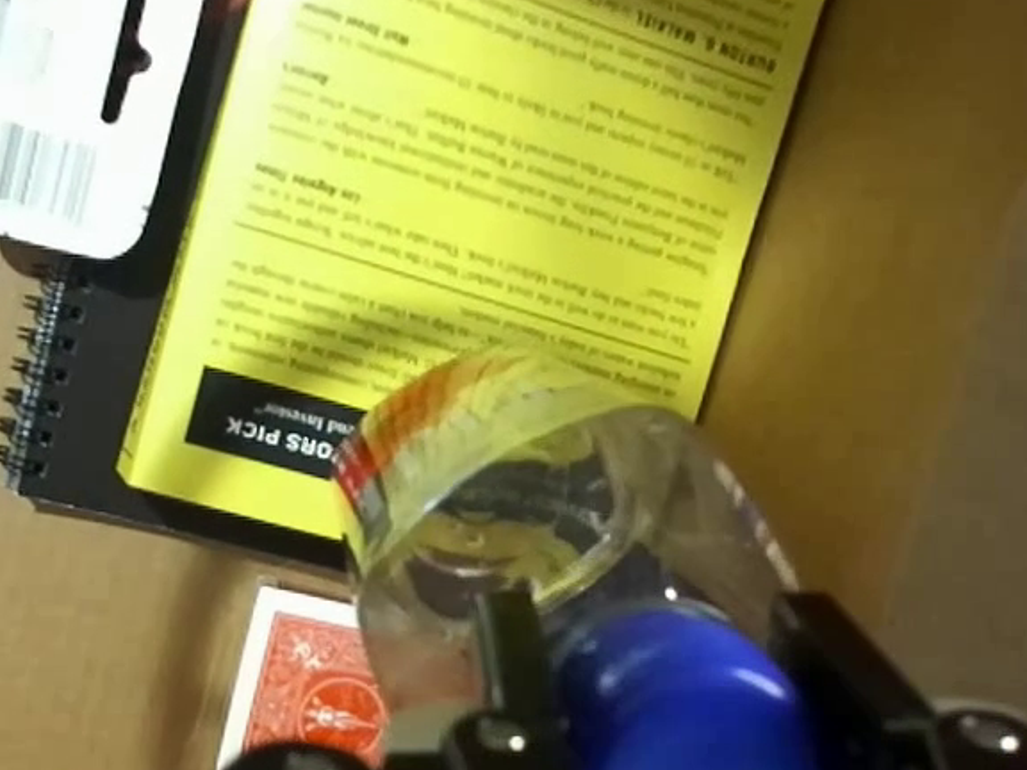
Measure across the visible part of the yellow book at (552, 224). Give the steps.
Actual size ≈ 13.9 cm
Edges: (216, 124), (739, 280)
Size in the image = √((739 - 216)² + (280 - 124)²) = 546 px
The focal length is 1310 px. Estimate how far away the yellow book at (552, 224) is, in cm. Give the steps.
Distance from the camera = focal length × actual size / size in the image = 1310 × 13.9 / 546 = 33.3 cm
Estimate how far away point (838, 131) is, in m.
0.314
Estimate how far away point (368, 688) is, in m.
0.369
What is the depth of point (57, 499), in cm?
34.9
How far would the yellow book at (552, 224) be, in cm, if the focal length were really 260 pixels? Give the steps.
Distance from the camera = focal length × actual size / size in the image = 260 × 13.9 / 546 = 6.6 cm
